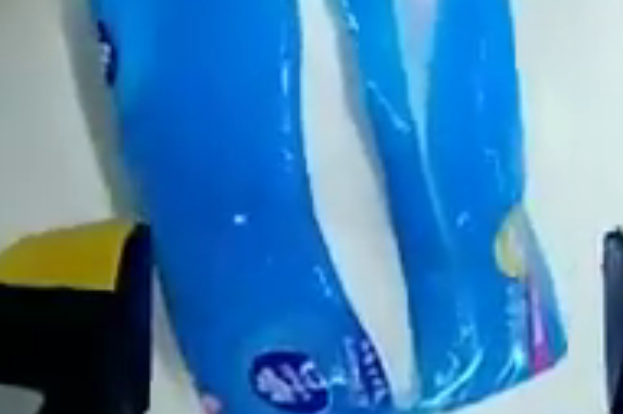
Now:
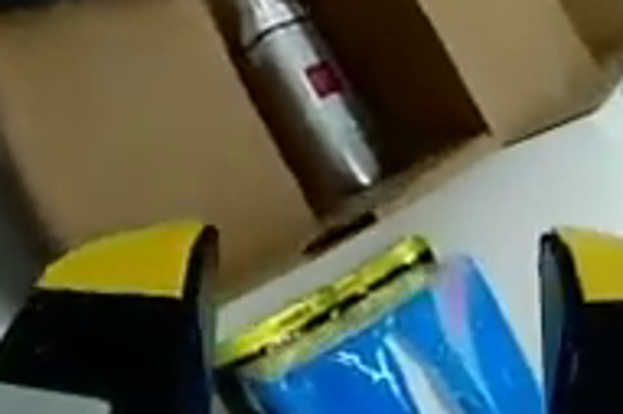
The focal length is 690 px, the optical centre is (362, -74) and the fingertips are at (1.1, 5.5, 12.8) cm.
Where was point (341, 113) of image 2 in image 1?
out of view
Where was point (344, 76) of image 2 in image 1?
out of view
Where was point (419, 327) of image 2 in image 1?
out of view
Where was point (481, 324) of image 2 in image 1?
[459, 2]
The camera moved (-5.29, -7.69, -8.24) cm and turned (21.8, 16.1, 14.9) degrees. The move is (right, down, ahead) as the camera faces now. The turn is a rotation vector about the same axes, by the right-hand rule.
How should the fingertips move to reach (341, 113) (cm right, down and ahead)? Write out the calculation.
In image 1: out of view, so can't triangulate
Estimated depth ≈ 28.5 cm
Right of the camera ≈ -0.9 cm
Down from the camera ≈ 8.0 cm
From the fingertips = (right, down, depth) - fingertips = (-0.9, 8.0, 28.5) - (1.1, 5.5, 12.8) = (-2.0, 2.5, 15.7) cm
Between the fingers? no
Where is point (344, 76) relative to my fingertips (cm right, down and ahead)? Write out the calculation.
In image 1: out of view, so can't triangulate
Estimated depth ≈ 29.5 cm
Right of the camera = (x - centre x) × depth / focal length = (344 - 362) × 29.5 / 690 = -0.8 cm
Down from the camera = (y - centre y) × depth / focal length = (76 - (-74)) × 29.5 / 690 = 6.4 cm
From the fingertips = (right, down, depth) - fingertips = (-0.8, 6.4, 29.5) - (1.1, 5.5, 12.8) = (-1.9, 0.9, 16.7) cm
Between the fingers? no
